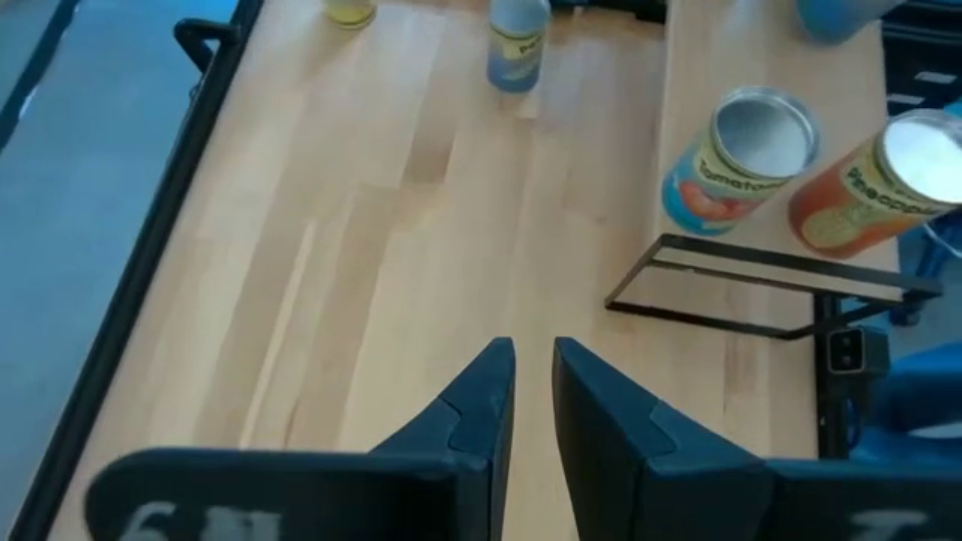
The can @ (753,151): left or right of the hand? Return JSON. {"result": "right"}
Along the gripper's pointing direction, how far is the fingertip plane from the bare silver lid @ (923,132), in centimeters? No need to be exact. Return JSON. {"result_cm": 23}
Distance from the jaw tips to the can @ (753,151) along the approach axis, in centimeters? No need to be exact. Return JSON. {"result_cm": 22}
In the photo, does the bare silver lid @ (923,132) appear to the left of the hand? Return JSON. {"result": false}
